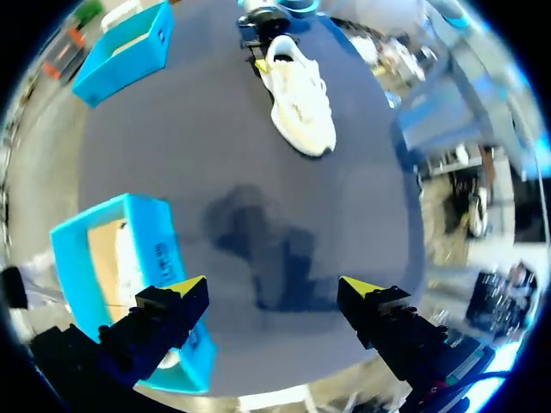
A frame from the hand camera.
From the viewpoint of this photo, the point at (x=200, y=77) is 34.4 centimeters away.
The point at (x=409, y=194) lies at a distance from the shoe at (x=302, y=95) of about 38.4 centimeters.
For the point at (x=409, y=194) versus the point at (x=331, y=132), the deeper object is the point at (x=409, y=194).
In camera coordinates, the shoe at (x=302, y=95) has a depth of 28.2 centimeters.
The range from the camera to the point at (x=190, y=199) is 33.5 centimeters.
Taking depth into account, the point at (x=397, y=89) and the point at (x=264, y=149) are 211.1 centimeters apart.
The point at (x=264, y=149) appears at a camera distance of 35.8 centimeters.
